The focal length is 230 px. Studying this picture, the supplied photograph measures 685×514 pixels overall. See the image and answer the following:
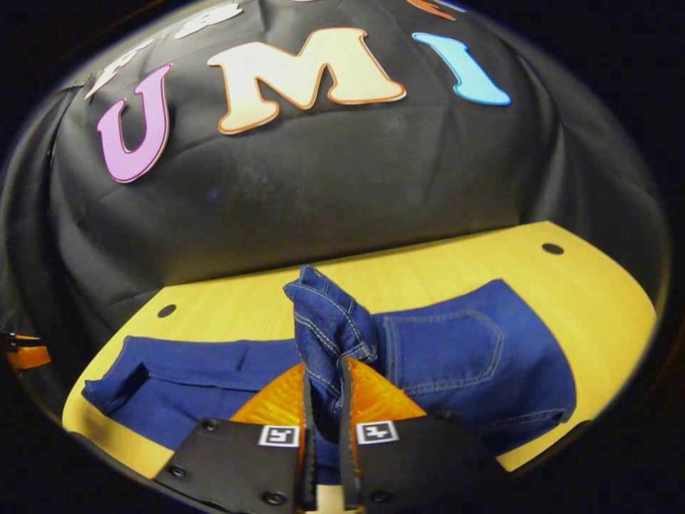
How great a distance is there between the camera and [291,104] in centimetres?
32.7

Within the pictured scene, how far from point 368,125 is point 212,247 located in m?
0.45

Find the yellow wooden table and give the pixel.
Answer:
[589, 285]

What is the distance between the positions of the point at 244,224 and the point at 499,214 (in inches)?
23.51

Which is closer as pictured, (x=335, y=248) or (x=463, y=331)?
(x=463, y=331)

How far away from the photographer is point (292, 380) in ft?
0.35

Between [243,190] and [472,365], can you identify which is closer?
[472,365]

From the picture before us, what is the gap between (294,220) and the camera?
1.480 feet

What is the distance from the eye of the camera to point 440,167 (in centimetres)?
40.0

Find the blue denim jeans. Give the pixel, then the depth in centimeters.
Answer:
(332, 335), 15.9 centimeters

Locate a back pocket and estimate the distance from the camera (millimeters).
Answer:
[445,350], 198 millimeters

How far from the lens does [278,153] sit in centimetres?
37.2

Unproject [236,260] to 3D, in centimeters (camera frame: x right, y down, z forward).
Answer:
(-25.0, 1.0, 49.8)

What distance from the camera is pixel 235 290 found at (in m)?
0.47

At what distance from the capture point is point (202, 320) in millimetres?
387

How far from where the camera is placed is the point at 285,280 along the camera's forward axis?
0.47 m

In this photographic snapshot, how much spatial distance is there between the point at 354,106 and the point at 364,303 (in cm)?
40.2

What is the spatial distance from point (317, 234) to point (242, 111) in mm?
332

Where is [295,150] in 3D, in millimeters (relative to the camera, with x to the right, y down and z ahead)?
(-83, -223, 374)
